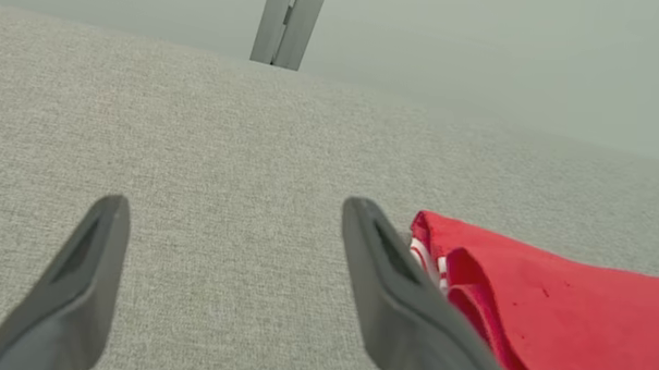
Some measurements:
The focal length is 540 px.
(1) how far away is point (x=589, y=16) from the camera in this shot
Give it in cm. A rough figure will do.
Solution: Point (x=589, y=16) sits about 86 cm away.
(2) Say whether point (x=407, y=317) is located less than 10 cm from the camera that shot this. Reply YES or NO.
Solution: YES
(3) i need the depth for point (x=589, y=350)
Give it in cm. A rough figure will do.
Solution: Roughly 24 cm.
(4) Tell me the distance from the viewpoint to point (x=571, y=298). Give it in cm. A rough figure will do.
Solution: Estimated at 27 cm.
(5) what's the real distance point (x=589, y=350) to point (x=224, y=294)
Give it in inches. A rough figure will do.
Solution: Just about 6 in.
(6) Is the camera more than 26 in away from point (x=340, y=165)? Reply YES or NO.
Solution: NO
